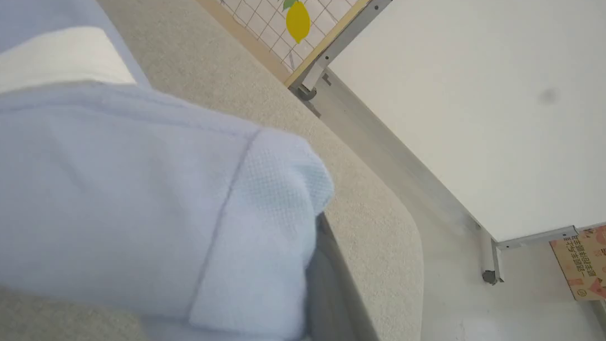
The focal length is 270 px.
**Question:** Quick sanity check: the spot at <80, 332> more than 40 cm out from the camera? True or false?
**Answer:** False

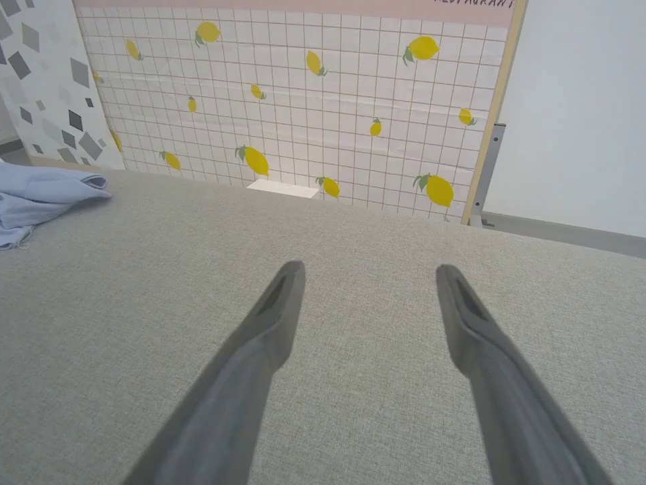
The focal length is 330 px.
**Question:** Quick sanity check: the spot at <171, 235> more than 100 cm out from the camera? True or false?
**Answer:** False

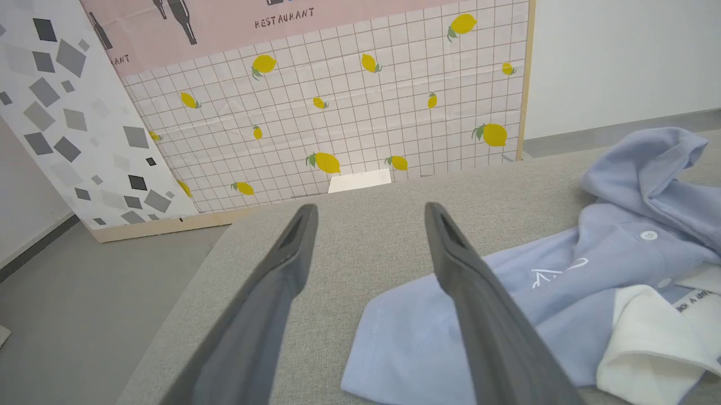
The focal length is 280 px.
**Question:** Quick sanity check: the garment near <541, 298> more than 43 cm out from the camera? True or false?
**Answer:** False

